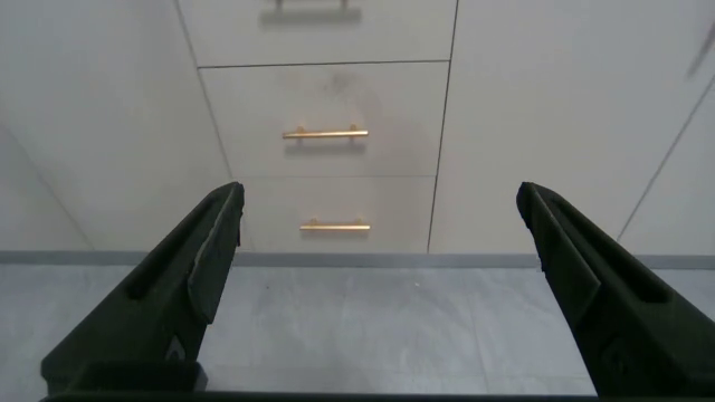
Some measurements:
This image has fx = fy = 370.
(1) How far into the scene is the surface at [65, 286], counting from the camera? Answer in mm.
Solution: 1001 millimetres
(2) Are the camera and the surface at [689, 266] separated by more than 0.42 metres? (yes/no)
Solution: Yes
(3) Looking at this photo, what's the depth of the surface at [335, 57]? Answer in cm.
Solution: 59.0 centimetres
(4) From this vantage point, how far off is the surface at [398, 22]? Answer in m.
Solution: 0.554 metres
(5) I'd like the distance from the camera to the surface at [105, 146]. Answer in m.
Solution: 0.729 metres
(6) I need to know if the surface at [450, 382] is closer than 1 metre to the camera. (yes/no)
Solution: Yes
